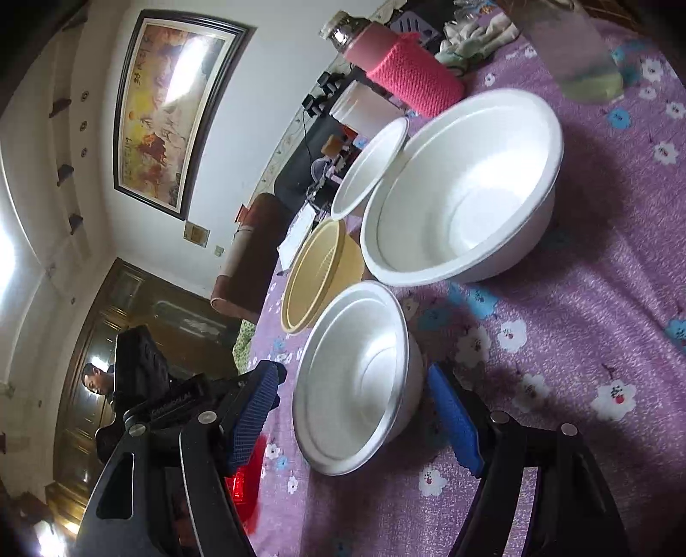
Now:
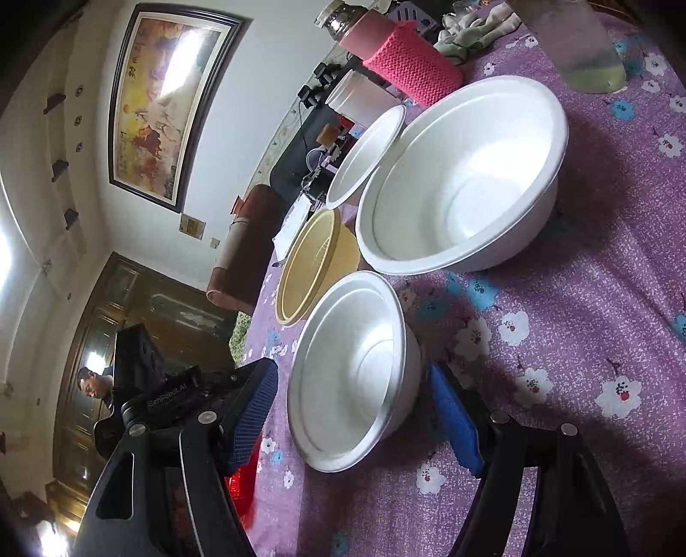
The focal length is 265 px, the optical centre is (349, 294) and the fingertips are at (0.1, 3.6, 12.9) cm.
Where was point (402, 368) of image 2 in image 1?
[405, 374]
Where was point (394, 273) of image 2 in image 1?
[397, 284]
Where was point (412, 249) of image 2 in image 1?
[415, 260]
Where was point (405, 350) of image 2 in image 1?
[408, 357]
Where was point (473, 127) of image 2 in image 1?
[475, 140]
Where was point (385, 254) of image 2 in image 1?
[389, 265]
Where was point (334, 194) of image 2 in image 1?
[339, 205]
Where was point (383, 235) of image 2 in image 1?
[387, 246]
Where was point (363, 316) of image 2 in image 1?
[367, 325]
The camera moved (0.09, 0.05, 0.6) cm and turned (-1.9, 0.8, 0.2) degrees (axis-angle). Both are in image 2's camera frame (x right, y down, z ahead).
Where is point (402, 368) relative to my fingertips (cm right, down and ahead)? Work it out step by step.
Match in image 1: (405, 374)
Lens distortion: small
With the camera's turn undone = (405, 374) rotated by (1.9, -0.8, -0.2) degrees = (401, 364)
Parallax in y = 364 - 368 = -4 px, too small to triangulate
Depth ≈ 11.5 cm
Right of the camera = (x - centre x) × depth / focal length = (402 - 349) × 11.5 / 265 = 2.3 cm
Down from the camera = (y - centre y) × depth / focal length = (368 - 294) × 11.5 / 265 = 3.2 cm
Offset = (right, down, depth) - fingertips = (2.3, 3.2, 11.5) - (0.1, 3.6, 12.9) = (2.2, -0.4, -1.4) cm
Between the fingers? maybe
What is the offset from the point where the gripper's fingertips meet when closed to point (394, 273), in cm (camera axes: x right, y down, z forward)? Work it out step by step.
Match in image 1: (397, 284)
Lens distortion: small
With the camera's turn undone = (397, 284) rotated by (1.9, -0.8, -0.2) degrees = (393, 275)
Parallax in y = 275 - 273 = 2 px, too small to triangulate
Depth ≈ 12.2 cm
Right of the camera = (x - centre x) × depth / focal length = (394 - 349) × 12.2 / 265 = 2.1 cm
Down from the camera = (y - centre y) × depth / focal length = (273 - 294) × 12.2 / 265 = -1.0 cm
Offset = (right, down, depth) - fingertips = (2.1, -1.0, 12.2) - (0.1, 3.6, 12.9) = (2.0, -4.6, -0.7) cm
Between the fingers? no
